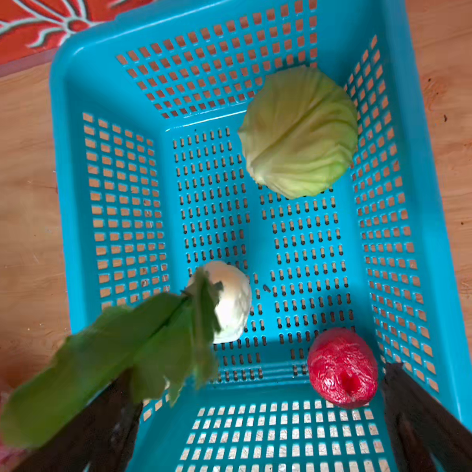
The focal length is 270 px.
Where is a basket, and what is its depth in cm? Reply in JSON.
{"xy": [343, 256], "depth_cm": 26.6}
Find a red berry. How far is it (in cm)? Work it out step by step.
Location: (343, 374)
Edge pixels: (308, 373), (376, 363)
Size in the image = sqrt((376 - 308)**2 + (373 - 363)**2) = 69 px
Actual size ~ 5.7 cm
Distance from the camera = focal length * actual size / size in the image = 270 * 5.7 / 69 = 22.3 cm
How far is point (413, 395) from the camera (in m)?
0.076
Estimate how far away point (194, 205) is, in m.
0.295
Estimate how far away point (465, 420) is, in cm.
15.3
